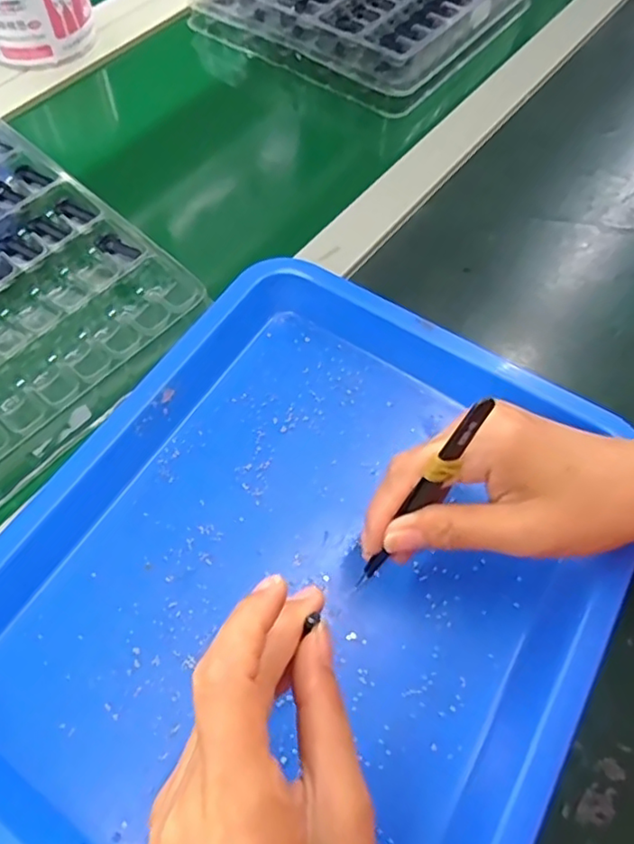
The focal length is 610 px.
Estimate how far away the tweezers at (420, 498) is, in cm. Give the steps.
Edge pixels: (495, 400), (367, 578)
True size across the line of sight: about 9.7 cm
Apparent size = sqrt((495 - 367)^2 + (578 - 400)^2) = 219 px
Depth = focal length * true size / apparent size = 610 * 9.7 / 219 = 27.0 cm
